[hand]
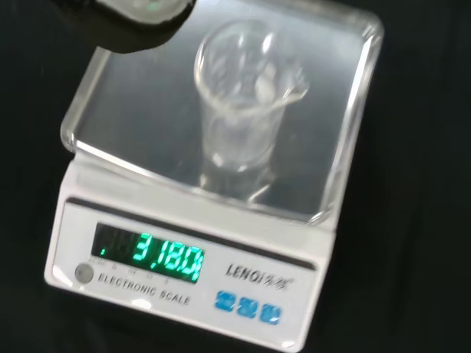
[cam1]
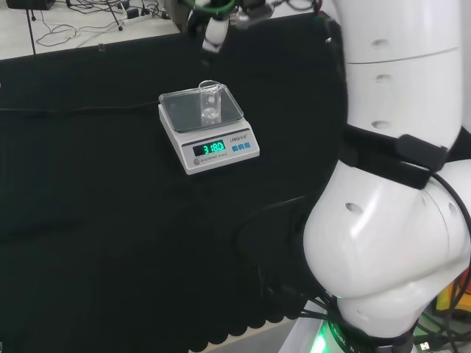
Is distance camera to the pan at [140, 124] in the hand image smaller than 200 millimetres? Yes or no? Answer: no
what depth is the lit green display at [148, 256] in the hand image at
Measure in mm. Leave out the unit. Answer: 323
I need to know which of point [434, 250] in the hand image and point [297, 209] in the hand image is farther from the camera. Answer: point [434, 250] in the hand image
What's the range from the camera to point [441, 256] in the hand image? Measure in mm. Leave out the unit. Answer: 368
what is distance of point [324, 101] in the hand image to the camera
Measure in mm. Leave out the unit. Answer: 343
